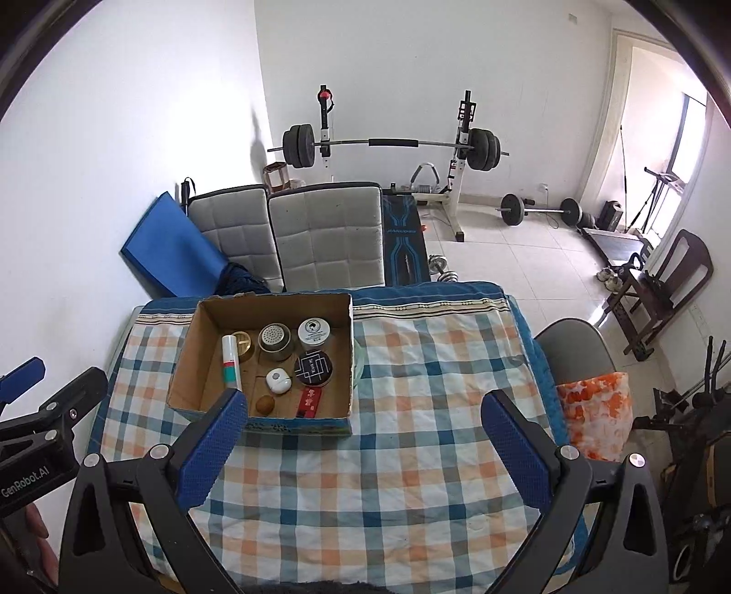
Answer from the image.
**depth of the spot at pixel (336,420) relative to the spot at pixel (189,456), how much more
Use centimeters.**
32.8

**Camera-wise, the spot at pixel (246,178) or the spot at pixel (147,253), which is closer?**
spot at pixel (147,253)

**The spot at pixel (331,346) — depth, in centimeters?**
59.2

